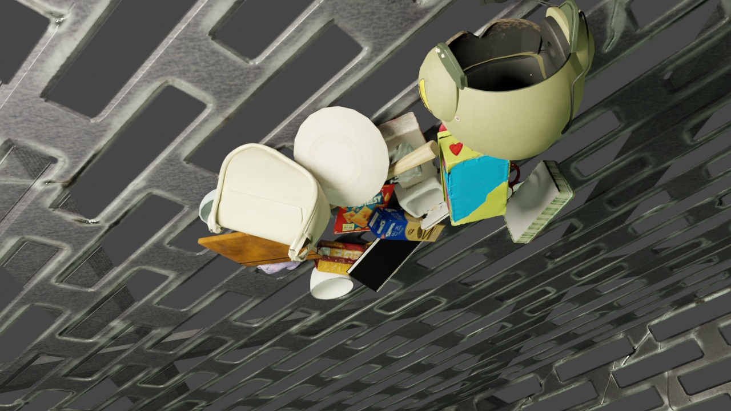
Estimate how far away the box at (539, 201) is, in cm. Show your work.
Edges: (562, 173), (508, 230)
Actual size ≈ 19.1 cm
Size in the image = sqrt((562 - 508)^2 + (230 - 173)^2) = 79 px
Focal length ≈ 520 px
Depth = focal length * actual size / size in the image = 520 * 19.1 / 79 = 125.7 cm
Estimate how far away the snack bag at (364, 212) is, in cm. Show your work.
Edges: (333, 233), (394, 185)
Actual size ≈ 17.8 cm
Size in the image = sqrt((394 - 333)^2 + (233 - 185)^2) = 78 px
Depth = focal length * actual size / size in the image = 520 * 17.8 / 78 = 118.7 cm
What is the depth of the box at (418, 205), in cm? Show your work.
Edges: (416, 183), (428, 229)
Actual size ≈ 10.5 cm
Size in the image = sqrt((428 - 416)^2 + (229 - 183)^2) = 48 px
Depth = focal length * actual size / size in the image = 520 * 10.5 / 48 = 113.8 cm
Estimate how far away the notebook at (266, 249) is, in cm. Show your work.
Edges: (198, 240), (319, 257)
Actual size ≈ 27.5 cm
Size in the image = sqrt((319 - 198)^2 + (257 - 240)^2) = 122 px
Depth = focal length * actual size / size in the image = 520 * 27.5 / 122 = 117.2 cm
